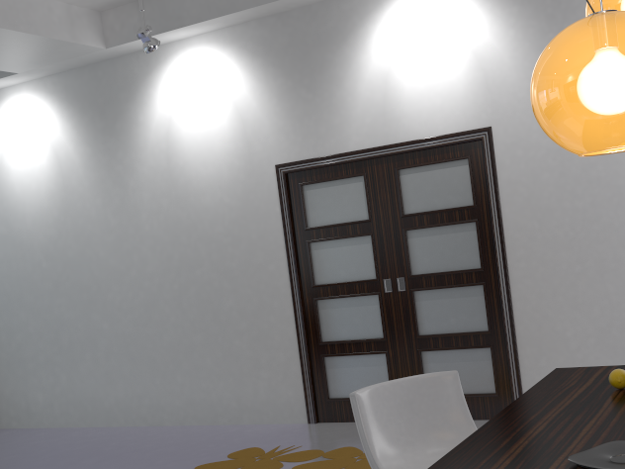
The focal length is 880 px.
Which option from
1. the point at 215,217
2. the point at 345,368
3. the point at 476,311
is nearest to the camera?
the point at 476,311

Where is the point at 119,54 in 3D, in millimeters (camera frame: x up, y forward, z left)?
(1514, 7549, 1633)

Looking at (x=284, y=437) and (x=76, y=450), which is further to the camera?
(x=76, y=450)

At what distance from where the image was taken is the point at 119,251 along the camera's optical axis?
25.4 ft

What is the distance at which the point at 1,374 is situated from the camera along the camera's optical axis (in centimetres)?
854

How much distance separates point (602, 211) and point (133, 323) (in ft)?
13.5

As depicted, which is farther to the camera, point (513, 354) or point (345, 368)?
point (345, 368)

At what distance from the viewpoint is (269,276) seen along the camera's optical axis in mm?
7007

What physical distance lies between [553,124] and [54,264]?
684 cm

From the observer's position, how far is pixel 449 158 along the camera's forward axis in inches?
246

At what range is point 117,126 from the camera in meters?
7.67

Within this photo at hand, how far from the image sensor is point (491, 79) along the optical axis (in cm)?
606

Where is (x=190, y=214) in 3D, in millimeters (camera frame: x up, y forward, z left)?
(166, 7350, 1015)

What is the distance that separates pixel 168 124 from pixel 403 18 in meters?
2.23

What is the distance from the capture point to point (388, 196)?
6501 mm

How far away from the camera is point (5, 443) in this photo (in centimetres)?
775

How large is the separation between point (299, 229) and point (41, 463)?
2679mm

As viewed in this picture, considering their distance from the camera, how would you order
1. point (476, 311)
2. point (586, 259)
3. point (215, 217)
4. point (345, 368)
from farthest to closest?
1. point (215, 217)
2. point (345, 368)
3. point (476, 311)
4. point (586, 259)

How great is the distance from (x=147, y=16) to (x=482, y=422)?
4.06m

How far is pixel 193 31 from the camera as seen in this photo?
7.07 metres

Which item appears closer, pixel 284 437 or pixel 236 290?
pixel 284 437

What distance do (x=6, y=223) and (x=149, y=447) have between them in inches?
114

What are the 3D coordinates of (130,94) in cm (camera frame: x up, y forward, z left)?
(119, 759, 155)
